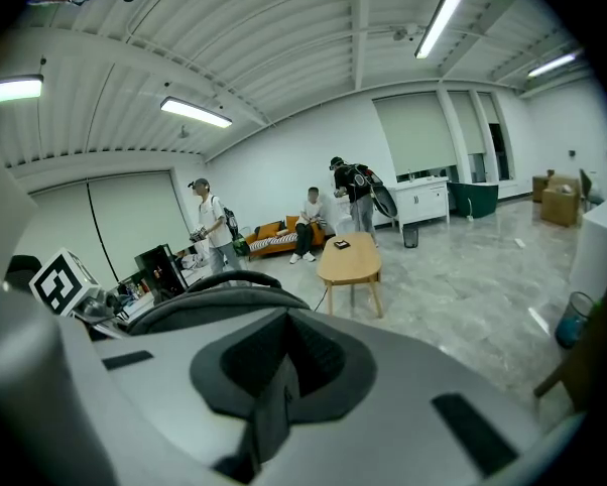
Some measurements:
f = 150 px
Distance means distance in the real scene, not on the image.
1. Work out how far the point at [241, 183] is from the point at [190, 256]. Roughly is fine.
Approx. 6 feet
2. please estimate depth for the point at [356, 190]
Roughly is fine.
Approx. 6 feet
3. Compute the depth of the point at [268, 188] in camera coordinates. Roughly is fine.
Approx. 10 feet
